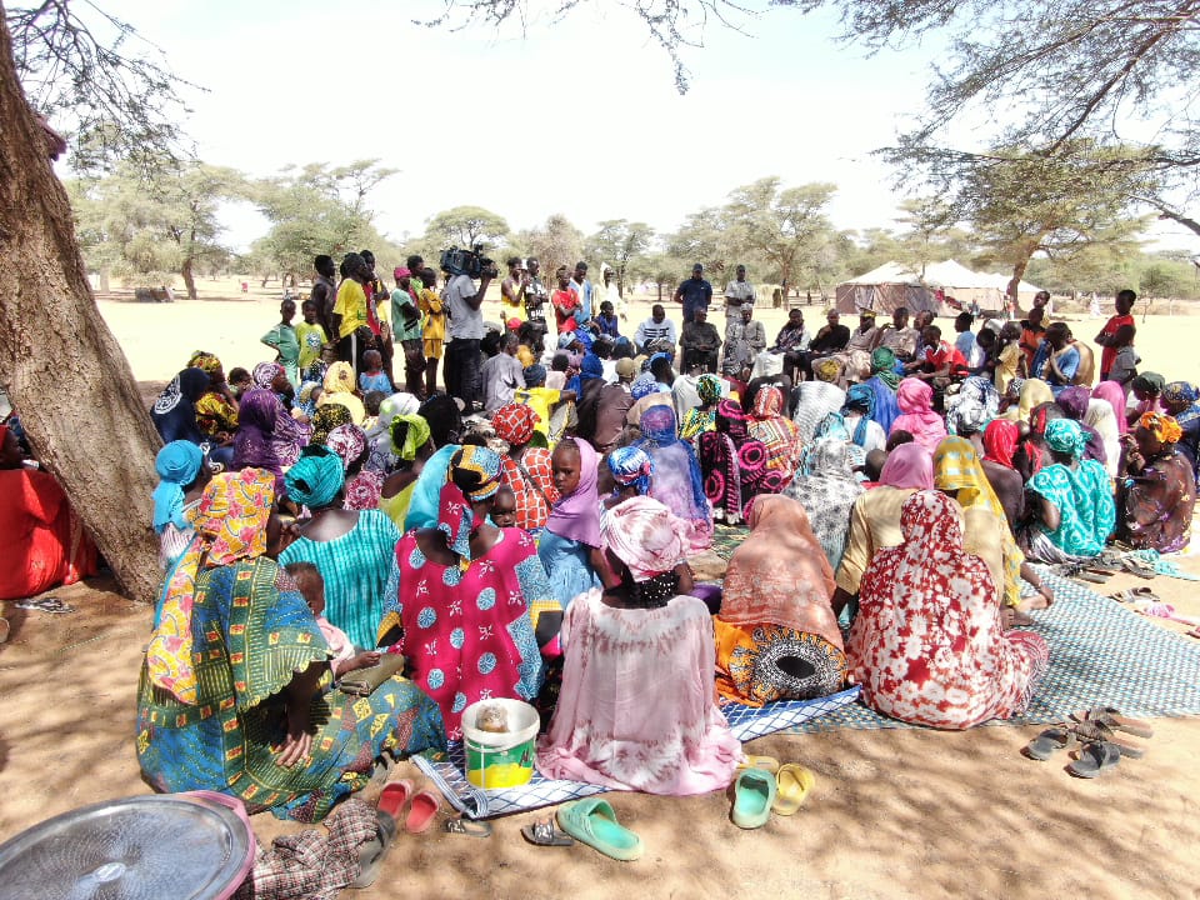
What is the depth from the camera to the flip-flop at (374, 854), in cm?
292.8
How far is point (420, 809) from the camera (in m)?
3.18
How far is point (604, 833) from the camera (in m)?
3.08
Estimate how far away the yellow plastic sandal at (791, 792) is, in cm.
335.5
